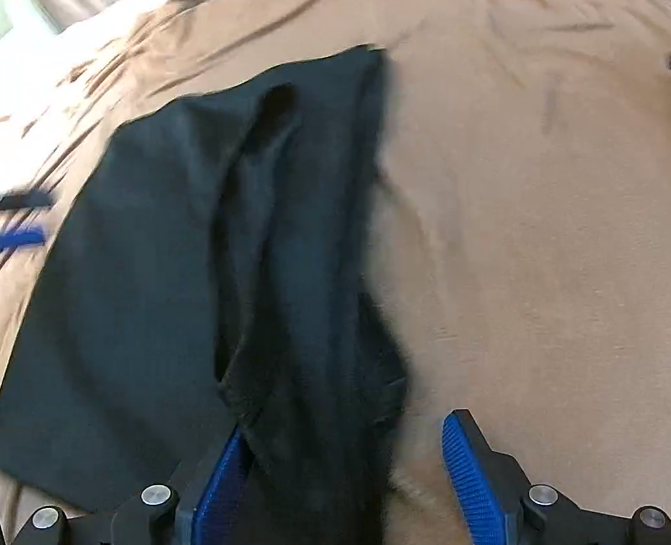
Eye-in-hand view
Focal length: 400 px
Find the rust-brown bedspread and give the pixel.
(580, 266)
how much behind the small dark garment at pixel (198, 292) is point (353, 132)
About 29 mm.
